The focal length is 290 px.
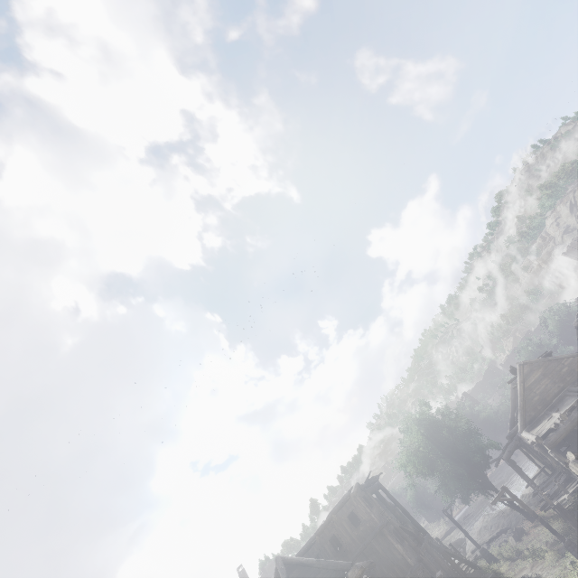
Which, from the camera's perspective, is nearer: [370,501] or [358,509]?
[358,509]

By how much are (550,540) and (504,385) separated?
58.9 m

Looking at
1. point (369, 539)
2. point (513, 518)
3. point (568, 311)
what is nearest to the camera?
point (369, 539)

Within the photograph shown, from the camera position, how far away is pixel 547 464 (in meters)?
23.2

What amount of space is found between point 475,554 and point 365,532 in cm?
1868

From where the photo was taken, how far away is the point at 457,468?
29953 mm

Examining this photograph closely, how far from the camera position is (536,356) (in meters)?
61.1

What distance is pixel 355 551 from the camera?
843 inches

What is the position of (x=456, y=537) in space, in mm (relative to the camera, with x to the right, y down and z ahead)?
(29618, 43989, 51094)

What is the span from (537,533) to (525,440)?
890 cm

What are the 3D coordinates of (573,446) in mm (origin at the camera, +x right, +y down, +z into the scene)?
(19395, 10761, 19734)

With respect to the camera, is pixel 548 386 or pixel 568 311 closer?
pixel 548 386

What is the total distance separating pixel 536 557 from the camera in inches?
810

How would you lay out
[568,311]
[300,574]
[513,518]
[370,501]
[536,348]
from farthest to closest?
[568,311], [536,348], [513,518], [370,501], [300,574]

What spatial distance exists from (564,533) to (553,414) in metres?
9.13

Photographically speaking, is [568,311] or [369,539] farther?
[568,311]

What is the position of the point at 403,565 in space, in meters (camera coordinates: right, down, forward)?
(7.84, 18.99, 19.83)

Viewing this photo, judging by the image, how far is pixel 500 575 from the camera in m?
21.9

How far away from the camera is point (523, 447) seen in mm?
27766

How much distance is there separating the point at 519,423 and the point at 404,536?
1229 cm

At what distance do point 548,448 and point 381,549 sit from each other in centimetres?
1332

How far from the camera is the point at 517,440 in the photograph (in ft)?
81.1

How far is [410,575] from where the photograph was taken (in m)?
19.0
